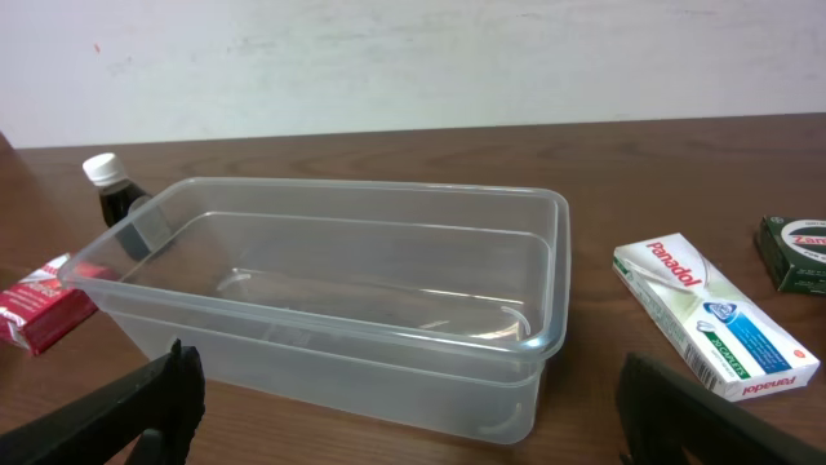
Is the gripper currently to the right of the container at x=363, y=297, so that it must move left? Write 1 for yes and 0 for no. 1
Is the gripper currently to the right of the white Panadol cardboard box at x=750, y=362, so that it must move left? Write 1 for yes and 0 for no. 0
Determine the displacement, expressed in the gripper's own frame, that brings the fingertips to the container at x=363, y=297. left by 0.040 meters, down by 0.125 meters, forward by 0.223 meters
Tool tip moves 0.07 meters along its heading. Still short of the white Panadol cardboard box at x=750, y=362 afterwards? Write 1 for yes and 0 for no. 1
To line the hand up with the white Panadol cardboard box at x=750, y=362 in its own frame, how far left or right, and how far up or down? right by 0.187 meters, down by 0.089 meters
